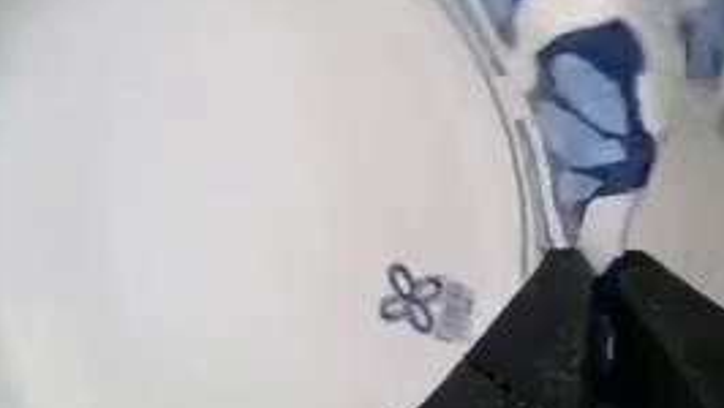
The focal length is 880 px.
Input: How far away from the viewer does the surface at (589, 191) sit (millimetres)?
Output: The surface at (589, 191) sits about 104 mm away.
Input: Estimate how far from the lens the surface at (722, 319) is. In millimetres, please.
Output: I'd estimate 80 mm.
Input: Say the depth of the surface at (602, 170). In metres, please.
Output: The surface at (602, 170) sits about 0.103 m away.
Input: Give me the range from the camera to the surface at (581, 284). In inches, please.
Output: It's about 3.6 in away.
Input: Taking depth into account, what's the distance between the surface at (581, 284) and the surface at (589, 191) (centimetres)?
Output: 1.6 cm or so.
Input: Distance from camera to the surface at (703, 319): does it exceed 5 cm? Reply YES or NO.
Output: YES
